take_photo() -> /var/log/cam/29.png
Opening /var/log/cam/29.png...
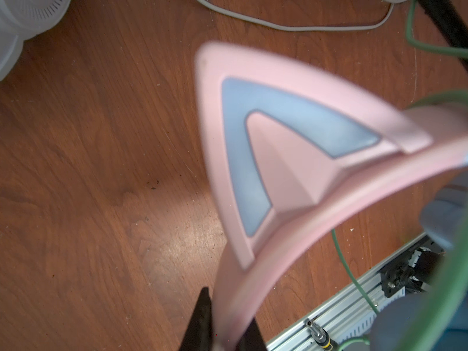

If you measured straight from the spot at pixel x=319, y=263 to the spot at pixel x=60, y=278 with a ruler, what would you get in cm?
The estimated distance from the spot at pixel x=60, y=278 to the spot at pixel x=319, y=263 is 36.3 cm.
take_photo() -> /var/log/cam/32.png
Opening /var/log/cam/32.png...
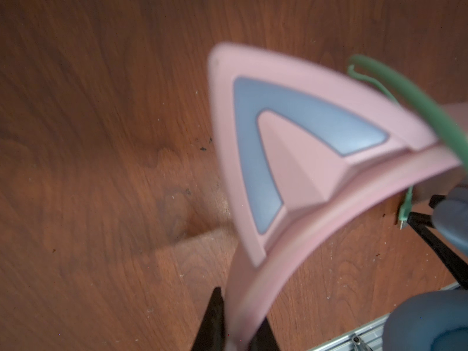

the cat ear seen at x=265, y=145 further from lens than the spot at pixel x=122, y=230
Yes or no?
No.
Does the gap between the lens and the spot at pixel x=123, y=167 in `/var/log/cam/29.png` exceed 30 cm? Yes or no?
No.
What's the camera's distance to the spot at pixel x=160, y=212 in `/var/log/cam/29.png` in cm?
The spot at pixel x=160, y=212 in `/var/log/cam/29.png` appears at a camera distance of 22.4 cm.
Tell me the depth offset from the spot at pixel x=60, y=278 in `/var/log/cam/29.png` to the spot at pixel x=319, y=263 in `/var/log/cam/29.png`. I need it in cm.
The spot at pixel x=319, y=263 in `/var/log/cam/29.png` is more remote from the camera than the spot at pixel x=60, y=278 in `/var/log/cam/29.png` by 15.1 cm.
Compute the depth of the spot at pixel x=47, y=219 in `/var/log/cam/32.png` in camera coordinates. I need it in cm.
From the lens, the spot at pixel x=47, y=219 in `/var/log/cam/32.png` is about 13.8 cm away.
